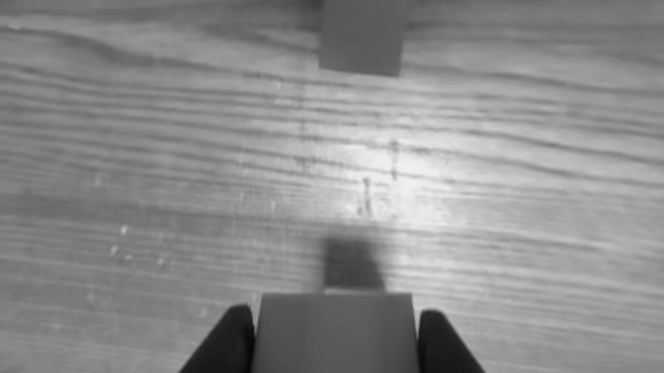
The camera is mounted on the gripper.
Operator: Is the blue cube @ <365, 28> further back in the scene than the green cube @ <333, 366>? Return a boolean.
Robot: True
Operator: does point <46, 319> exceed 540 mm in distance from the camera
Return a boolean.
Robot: False
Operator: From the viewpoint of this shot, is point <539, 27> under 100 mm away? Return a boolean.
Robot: False
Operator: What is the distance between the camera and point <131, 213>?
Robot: 236 mm.
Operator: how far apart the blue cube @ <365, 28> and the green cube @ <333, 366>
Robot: 121 mm.
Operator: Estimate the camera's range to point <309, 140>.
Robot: 216 mm.
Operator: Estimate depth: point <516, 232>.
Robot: 220 mm.
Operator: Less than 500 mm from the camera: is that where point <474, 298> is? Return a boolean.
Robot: True
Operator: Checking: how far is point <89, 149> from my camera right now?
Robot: 227 mm.
